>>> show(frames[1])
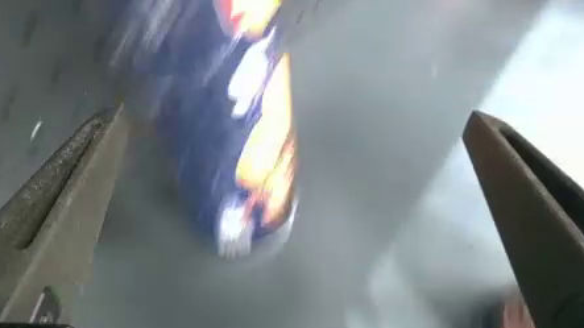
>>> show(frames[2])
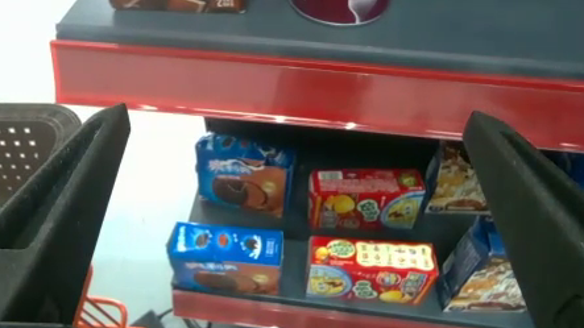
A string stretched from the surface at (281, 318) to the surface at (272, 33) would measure 0.411 m.
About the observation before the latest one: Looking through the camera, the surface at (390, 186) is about 0.248 m away.
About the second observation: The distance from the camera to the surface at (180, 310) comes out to 0.564 m.
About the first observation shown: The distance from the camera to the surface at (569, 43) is 0.348 m.
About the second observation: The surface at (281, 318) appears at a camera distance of 0.561 m.
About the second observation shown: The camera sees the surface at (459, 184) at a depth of 0.602 m.
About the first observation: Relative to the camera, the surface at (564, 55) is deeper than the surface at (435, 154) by 0.073 m.
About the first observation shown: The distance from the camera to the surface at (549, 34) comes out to 0.353 m.
